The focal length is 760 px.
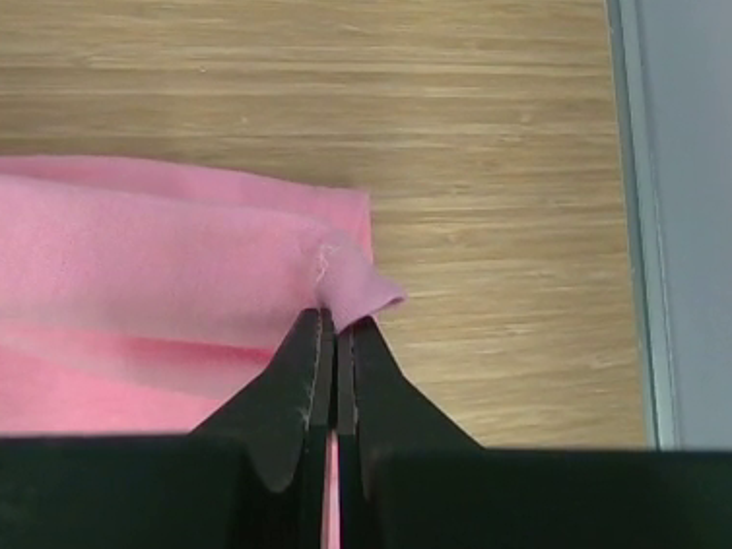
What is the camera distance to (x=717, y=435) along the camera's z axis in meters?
0.384

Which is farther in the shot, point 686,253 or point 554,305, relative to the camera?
point 686,253

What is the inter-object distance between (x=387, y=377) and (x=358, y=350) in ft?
0.044

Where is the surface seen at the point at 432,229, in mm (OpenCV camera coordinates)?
(29, -20, 334)

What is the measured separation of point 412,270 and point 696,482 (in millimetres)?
296

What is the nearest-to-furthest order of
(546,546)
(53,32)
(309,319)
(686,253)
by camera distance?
(546,546) → (309,319) → (53,32) → (686,253)

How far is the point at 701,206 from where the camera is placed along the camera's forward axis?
1.267ft

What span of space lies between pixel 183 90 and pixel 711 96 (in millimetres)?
255

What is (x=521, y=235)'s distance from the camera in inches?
13.59

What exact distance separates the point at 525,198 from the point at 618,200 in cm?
4.8

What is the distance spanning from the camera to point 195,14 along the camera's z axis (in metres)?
0.313

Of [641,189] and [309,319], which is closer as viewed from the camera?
[309,319]

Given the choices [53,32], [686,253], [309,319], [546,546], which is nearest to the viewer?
[546,546]

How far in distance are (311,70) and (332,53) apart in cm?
1.3

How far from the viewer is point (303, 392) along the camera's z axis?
10.3 centimetres

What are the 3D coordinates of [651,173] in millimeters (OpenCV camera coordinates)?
(155, -55, 413)

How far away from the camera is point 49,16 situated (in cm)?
29.7

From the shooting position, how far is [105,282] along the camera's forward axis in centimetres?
19.6

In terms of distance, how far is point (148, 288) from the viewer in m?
0.195

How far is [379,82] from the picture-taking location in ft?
1.090

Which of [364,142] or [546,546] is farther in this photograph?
[364,142]

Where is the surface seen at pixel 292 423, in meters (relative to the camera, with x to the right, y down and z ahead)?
(-0.009, 0.018, 0.091)

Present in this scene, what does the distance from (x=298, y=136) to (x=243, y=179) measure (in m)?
0.034
